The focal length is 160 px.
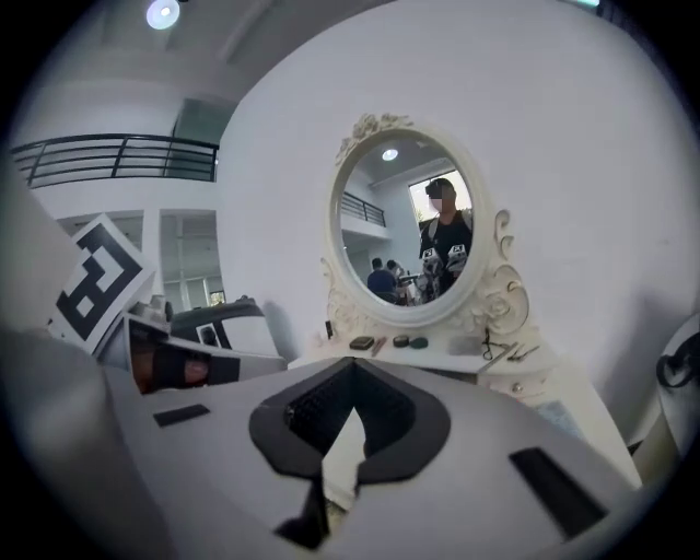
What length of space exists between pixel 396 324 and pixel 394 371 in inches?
17.42

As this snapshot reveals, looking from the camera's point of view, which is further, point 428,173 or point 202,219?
point 202,219

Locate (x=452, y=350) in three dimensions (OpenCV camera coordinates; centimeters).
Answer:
(25.7, 18.2, 37.0)

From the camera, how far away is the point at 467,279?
37.7 cm

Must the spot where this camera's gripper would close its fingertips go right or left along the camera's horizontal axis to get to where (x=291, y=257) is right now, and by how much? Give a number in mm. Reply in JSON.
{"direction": "left", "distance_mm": 298}

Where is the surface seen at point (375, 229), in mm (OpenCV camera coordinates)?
(79, -172, 545)

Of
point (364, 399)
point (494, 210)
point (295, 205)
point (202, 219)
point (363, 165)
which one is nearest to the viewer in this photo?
point (364, 399)

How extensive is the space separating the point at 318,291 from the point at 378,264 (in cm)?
29.3

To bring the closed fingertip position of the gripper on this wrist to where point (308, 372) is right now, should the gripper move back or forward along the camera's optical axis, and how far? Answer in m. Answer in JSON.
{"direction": "back", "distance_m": 0.022}

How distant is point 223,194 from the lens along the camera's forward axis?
159.9 centimetres

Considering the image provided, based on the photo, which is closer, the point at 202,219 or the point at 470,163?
the point at 470,163

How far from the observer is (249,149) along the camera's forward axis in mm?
1069

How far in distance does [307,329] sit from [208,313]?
18.35 inches

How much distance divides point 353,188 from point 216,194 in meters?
2.578

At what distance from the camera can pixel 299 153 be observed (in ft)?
2.236

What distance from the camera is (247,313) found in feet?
2.415

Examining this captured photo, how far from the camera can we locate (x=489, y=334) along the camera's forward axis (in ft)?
1.128

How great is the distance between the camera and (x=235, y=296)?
1.520m

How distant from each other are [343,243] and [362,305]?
245 mm

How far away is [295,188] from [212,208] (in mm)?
2113

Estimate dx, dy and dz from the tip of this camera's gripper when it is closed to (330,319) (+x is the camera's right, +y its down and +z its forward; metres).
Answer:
(-0.080, 0.109, 0.549)

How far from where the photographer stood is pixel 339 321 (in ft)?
2.089

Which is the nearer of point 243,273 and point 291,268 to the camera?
point 291,268

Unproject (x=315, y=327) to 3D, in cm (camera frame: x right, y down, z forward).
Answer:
(-17.1, 22.1, 74.0)

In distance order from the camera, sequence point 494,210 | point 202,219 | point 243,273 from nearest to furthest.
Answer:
1. point 494,210
2. point 243,273
3. point 202,219

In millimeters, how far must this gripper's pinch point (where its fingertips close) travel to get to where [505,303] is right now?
441

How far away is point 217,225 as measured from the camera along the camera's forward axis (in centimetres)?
184.4
